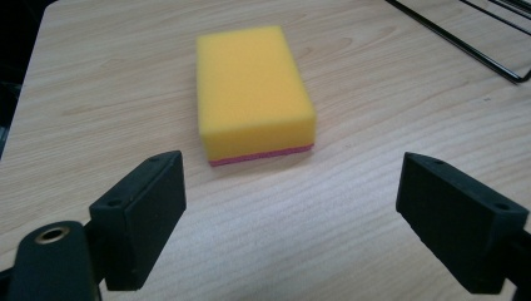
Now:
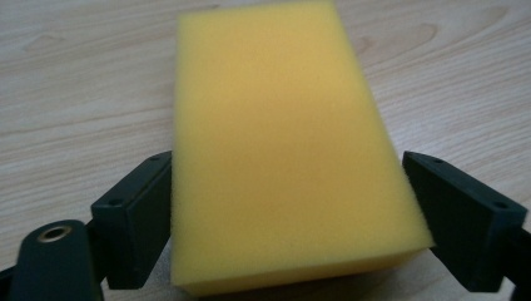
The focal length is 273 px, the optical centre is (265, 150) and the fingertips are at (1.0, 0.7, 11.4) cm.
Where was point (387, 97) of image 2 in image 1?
[319, 75]
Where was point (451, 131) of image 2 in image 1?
[354, 89]
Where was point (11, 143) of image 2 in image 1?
[102, 111]
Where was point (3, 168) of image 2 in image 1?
[100, 123]
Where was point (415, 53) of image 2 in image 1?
[337, 53]
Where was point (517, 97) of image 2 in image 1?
[394, 71]
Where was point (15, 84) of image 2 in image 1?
[99, 84]
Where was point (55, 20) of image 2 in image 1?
[118, 50]
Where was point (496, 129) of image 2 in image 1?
[380, 86]
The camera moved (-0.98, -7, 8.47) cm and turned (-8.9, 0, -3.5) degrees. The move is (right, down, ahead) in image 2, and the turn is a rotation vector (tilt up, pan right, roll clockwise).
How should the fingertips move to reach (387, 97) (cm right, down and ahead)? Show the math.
In image 1: (319, 75)
Lens distortion: small
Without the rotation = (319, 75) rotated by (8.9, 0, 3.5) degrees = (328, 31)
Parallax in y = 31 − 97 = -66 px
Pixels from centre = 31 − 150 = -119 px
Depth = (focal length × move down − pixels from centre × move ahead) ÷ parallax = (273 × (-7) − (-119) × 8.47) ÷ (-66) = (-1911 − (-1007.93)) ÷ (-66) = -903.07 ÷ (-66) = 13.7 cm
Right of the camera = (x − centre x) × depth ÷ focal length = (387 − 265) × 13.7 ÷ 273 = 6.1 cm
Down from the camera = (y − centre y) × depth ÷ focal length = (97 − 150) × 13.7 ÷ 273 = -2.7 cm
Offset = (right, down, depth) − fingertips = (6.1, -2.7, 13.7) − (1.0, 0.7, 11.4) = (5.1, -3.4, 2.3) cm
Would the fingertips close on that exact spot? no
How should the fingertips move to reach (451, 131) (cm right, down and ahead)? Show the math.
In image 1: (354, 89)
Lens distortion: small
Without the rotation = (354, 89) rotated by (8.9, 0, 3.5) degrees = (363, 48)
Parallax in x = 363 − 451 = -88 px
Pixels from centre = 363 − 265 = 98 px
Depth = (focal length × move right − pixels from centre × move ahead) ÷ parallax = (273 × (-0.98) − 98 × 8.47) ÷ (-88) = (-267.54 − 830.06) ÷ (-88) = -1097.6 ÷ (-88) = 12.5 cm
Right of the camera = (x − centre x) × depth ÷ focal length = (451 − 265) × 12.5 ÷ 273 = 8.5 cm
Down from the camera = (y − centre y) × depth ÷ focal length = (131 − 150) × 12.5 ÷ 273 = -0.9 cm
Offset = (right, down, depth) − fingertips = (8.5, -0.9, 12.5) − (1.0, 0.7, 11.4) = (7.5, -1.6, 1.1) cm
Would the fingertips close on that exact spot? no
